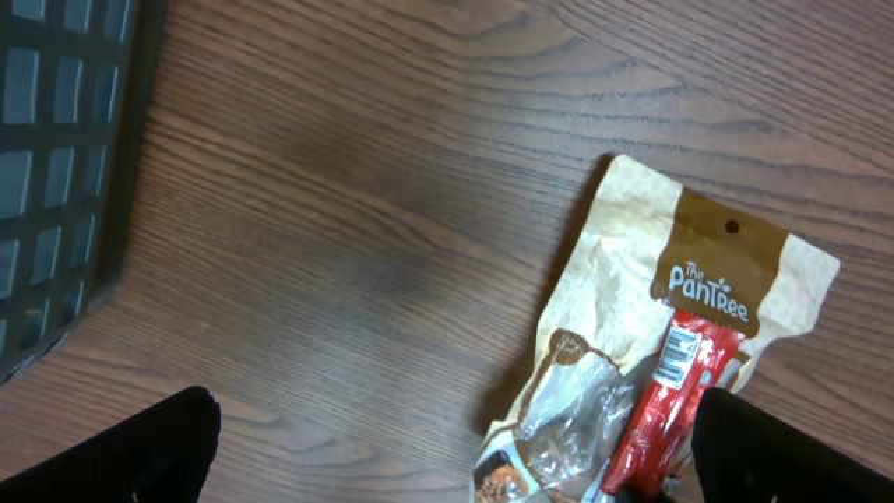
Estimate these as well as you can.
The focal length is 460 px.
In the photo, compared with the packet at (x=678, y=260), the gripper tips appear lower.
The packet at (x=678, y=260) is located 201 millimetres from the end effector's fingertips.
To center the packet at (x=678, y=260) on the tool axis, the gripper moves 126 millimetres right and 41 millimetres down.
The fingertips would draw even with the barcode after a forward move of 131 millimetres.
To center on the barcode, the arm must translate right.
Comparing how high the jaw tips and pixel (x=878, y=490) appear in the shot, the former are higher.
